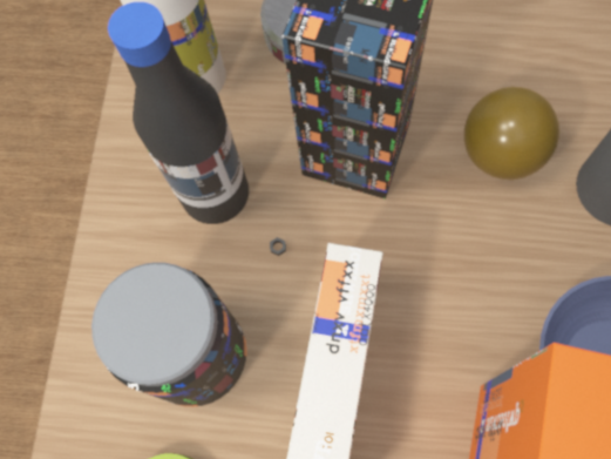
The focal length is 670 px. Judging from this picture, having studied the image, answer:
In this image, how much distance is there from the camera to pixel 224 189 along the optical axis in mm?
514

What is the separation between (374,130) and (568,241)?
0.668 feet

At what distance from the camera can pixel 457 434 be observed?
0.500 meters

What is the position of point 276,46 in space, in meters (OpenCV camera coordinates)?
(-0.026, -0.162, 0.594)

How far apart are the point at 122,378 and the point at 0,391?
956 mm

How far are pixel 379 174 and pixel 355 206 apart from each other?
0.168 ft

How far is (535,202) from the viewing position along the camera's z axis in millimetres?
558

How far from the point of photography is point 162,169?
1.568 feet

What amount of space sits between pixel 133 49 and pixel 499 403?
1.014 feet

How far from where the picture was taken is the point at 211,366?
424mm

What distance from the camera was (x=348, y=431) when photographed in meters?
0.423

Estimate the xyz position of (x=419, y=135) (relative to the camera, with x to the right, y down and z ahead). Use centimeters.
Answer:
(10.0, -8.2, 58.5)

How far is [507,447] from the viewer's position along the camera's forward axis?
0.381 meters

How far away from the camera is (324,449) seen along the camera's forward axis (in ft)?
1.380

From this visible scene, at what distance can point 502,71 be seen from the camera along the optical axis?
602mm

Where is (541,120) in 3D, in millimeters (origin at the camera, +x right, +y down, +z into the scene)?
(179, -83, 505)
